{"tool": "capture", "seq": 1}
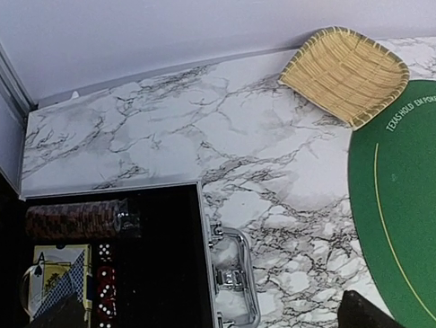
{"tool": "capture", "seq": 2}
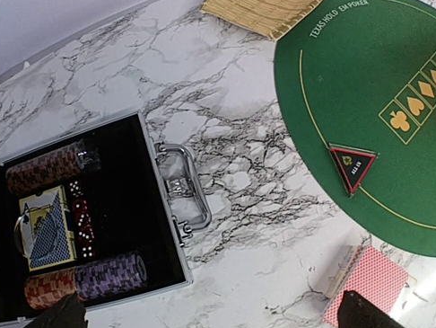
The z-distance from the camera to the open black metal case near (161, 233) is 30.8cm.
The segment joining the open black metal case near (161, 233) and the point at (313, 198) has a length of 17.4cm.
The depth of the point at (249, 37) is 41.8cm.
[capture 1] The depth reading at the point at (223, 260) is 29.3cm.
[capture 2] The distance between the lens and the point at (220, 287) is 30.6cm.
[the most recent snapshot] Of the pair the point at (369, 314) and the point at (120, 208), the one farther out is the point at (120, 208).
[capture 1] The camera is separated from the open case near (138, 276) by 27.7cm.
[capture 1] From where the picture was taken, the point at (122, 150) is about 36.8cm away.
